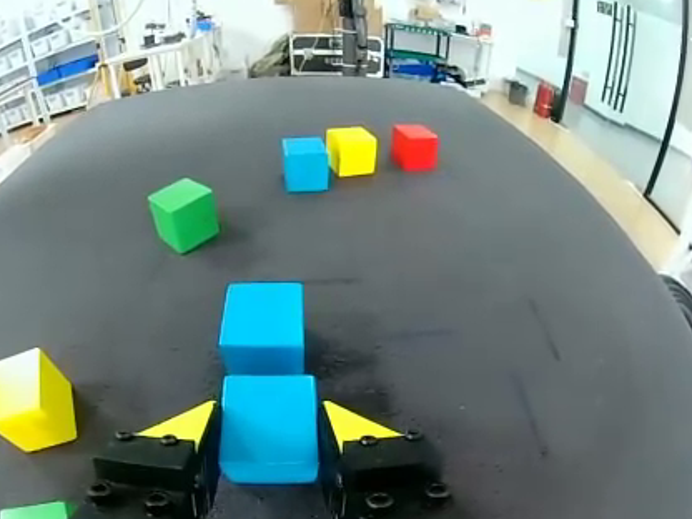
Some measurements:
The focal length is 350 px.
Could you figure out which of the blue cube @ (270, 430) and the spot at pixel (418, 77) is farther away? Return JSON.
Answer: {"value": "spot at pixel (418, 77)"}
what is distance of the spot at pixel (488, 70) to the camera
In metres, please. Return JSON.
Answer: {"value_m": 3.934}
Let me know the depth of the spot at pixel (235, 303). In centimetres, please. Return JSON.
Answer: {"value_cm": 12.7}
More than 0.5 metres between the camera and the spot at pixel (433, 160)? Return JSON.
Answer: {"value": false}
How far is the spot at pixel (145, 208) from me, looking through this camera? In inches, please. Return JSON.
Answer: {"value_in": 8.8}
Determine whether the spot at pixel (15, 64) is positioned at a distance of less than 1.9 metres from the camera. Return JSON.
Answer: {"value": false}
